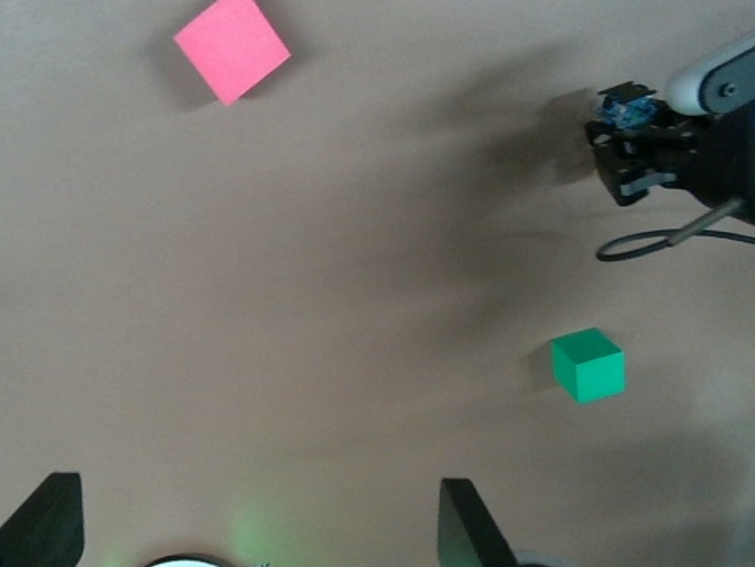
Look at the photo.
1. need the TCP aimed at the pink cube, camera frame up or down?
Up.
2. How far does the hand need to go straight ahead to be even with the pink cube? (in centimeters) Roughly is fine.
28 cm.
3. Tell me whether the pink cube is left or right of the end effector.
Left.
